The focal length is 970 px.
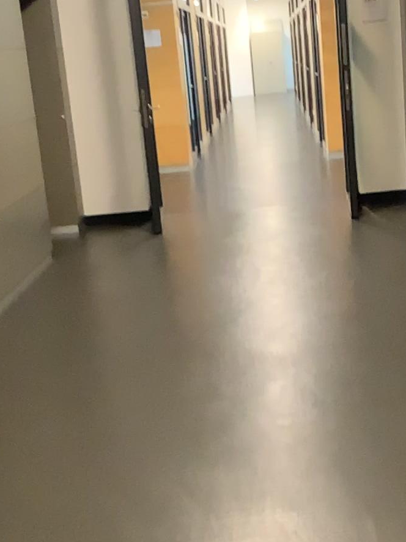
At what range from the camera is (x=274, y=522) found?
305 centimetres

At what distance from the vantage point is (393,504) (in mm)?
3090

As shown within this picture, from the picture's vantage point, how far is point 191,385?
4375 mm

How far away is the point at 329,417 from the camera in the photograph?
12.7ft

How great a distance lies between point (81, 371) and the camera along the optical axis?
474 centimetres

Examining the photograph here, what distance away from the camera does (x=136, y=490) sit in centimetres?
338

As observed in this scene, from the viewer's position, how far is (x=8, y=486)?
3523 mm
